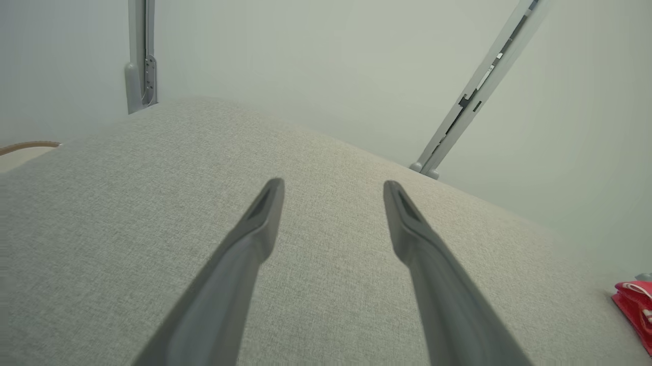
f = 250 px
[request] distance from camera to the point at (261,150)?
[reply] Roughly 36.5 cm.
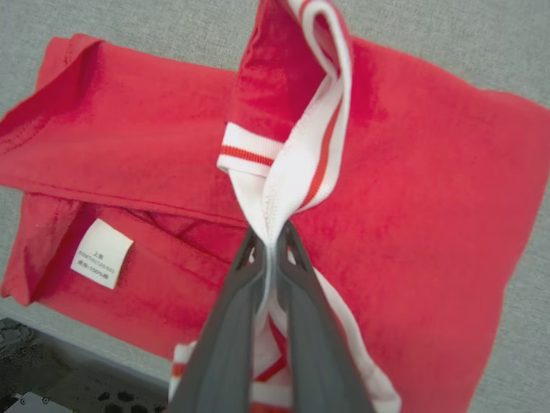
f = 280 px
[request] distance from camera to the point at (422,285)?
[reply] Roughly 14.7 cm.
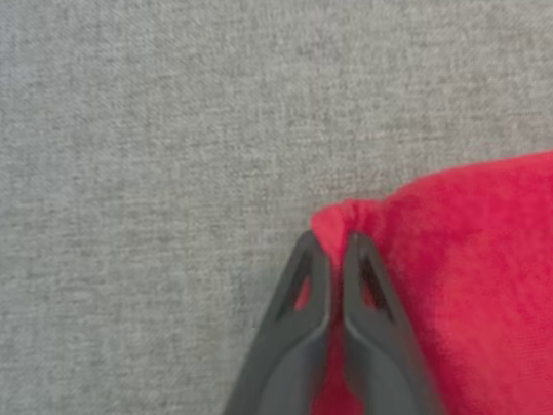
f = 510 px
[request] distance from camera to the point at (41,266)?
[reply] Roughly 11.3 cm.
